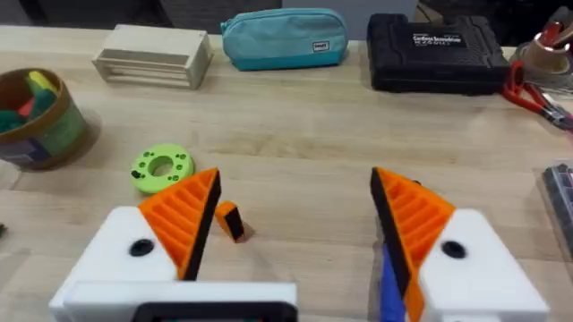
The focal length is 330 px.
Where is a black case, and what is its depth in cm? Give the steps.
Pixel: (436, 50)
Edges: (368, 52), (503, 55)
Size in the image = √((503 − 368)² + (55 − 52)²) = 135 px
Real size ≈ 22.8 cm
Depth = focal length × real size / size in the image = 330 × 22.8 / 135 = 55.7 cm
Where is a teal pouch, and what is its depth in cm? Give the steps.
Pixel: (285, 38)
Edges: (222, 42), (346, 35)
Size in the image = √((346 − 222)² + (42 − 35)²) = 124 px
Real size ≈ 23.3 cm
Depth = focal length × real size / size in the image = 330 × 23.3 / 124 = 62.0 cm
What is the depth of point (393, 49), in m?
0.576
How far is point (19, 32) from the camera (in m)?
0.727
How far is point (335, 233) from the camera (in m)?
0.448
